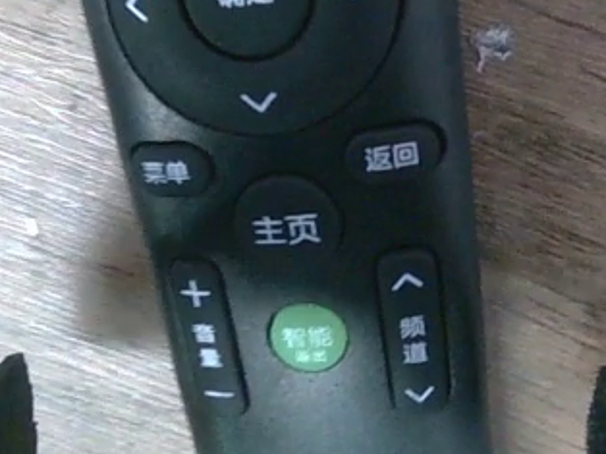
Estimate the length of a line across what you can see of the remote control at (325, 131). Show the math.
Real size ≈ 3.7 cm
Edge pixels: (121, 149), (465, 120)
Size in the image = √((465 - 121)² + (149 - 120)²) = 345 px
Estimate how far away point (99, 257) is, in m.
0.104
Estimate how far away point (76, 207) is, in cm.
10.2
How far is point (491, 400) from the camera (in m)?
0.105
